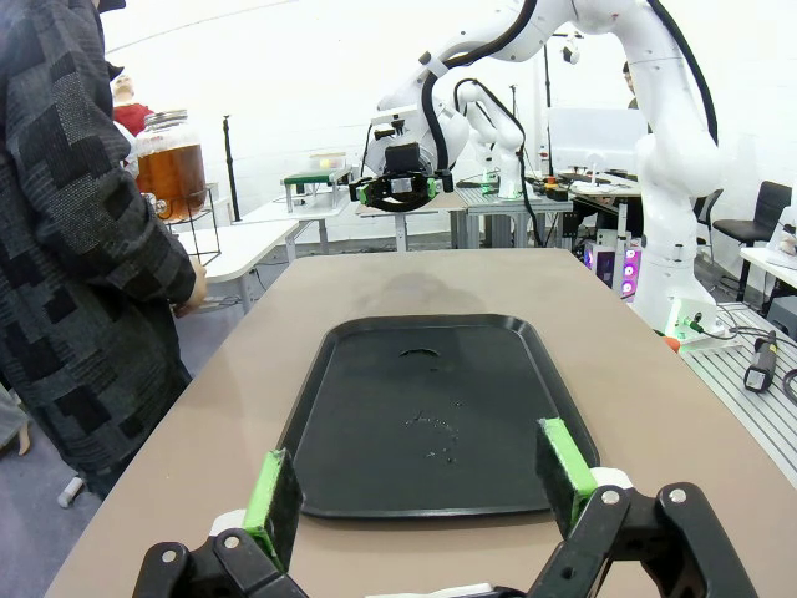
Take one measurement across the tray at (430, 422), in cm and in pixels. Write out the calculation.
Physical span ≈ 26.9 cm
Opposite edges: (287, 420), (580, 414)
Span in the image = √((580 − 287)² + (420 − 414)²) = 293 px
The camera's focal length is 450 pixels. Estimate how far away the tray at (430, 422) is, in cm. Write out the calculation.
Distance = focal length × physical span / span in the image = 450 × 26.9 / 293 = 41.3 cm
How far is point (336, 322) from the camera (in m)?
0.637
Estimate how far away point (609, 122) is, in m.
2.072
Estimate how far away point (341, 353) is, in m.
0.546
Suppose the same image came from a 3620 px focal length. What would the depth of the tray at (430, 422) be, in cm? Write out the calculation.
Distance = focal length × physical span / span in the image = 3620 × 26.9 / 293 = 332.3 cm
